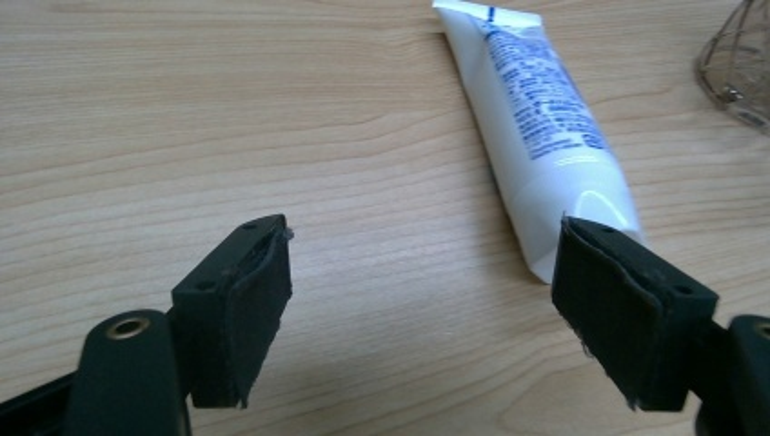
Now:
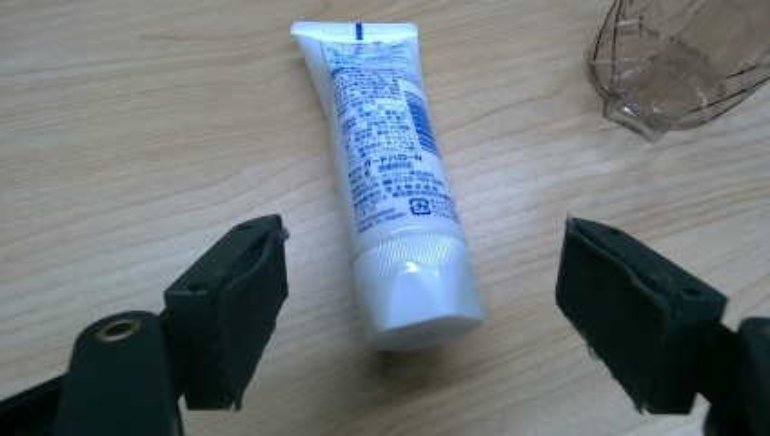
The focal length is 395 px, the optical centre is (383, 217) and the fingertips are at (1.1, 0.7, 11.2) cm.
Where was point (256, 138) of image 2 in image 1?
[397, 91]
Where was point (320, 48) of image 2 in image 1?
[468, 18]
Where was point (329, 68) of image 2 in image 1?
[482, 32]
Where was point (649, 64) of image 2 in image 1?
[763, 74]
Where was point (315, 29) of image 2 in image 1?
[455, 5]
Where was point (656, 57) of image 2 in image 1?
out of view
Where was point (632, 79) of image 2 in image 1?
[751, 83]
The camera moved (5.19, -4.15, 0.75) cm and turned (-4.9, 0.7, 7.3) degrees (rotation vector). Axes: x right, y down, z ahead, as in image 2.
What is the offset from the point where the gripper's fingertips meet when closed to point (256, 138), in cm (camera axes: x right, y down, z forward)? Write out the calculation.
Same point in image 1: (397, 91)
Lens distortion: small
With the camera's turn undone = (397, 91) rotated by (4.9, -0.7, -7.3) degrees = (374, 52)
Parallax in x = 374 - 256 = 118 px
Pixels from centre = 374 - 383 = -9 px
Depth = (focal length · move right - pixels from centre · move ahead) / parallax = (395 · 5.19 - (-9) · 0.75) / 118 = (2050.05 - (-6.75)) / 118 = 2056.8 / 118 = 17.4 cm
Right of the camera = (x - centre x) · depth / focal length = (256 - 383) · 17.4 / 395 = -5.6 cm
Down from the camera = (y - centre y) · depth / focal length = (138 - 217) · 17.4 / 395 = -3.5 cm
From the fingertips = (right, down, depth) - fingertips = (-5.6, -3.5, 17.4) - (1.1, 0.7, 11.2) = (-6.7, -4.2, 6.2) cm
Would closing now pinch that exact spot? no
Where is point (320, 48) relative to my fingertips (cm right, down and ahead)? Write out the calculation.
Same point in image 1: (468, 18)
Lens distortion: small
With the camera's turn undone = (468, 18) rotated by (4.9, -0.7, -7.3) degrees = (438, -35)
Parallax in x = 438 - 320 = 118 px
Pixels from centre = 438 - 383 = 55 px
Depth = (focal length · move right - pixels from centre · move ahead) / parallax = (395 · 5.19 - 55 · 0.75) / 118 = (2050.05 - 41.25) / 118 = 2008.8 / 118 = 17.0 cm
Right of the camera = (x - centre x) · depth / focal length = (320 - 383) · 17.0 / 395 = -2.7 cm
Down from the camera = (y - centre y) · depth / focal length = (48 - 217) · 17.0 / 395 = -7.3 cm
From the fingertips = (right, down, depth) - fingertips = (-2.7, -7.3, 17.0) - (1.1, 0.7, 11.2) = (-3.8, -8.0, 5.8) cm
Would closing now pinch that exact spot? no
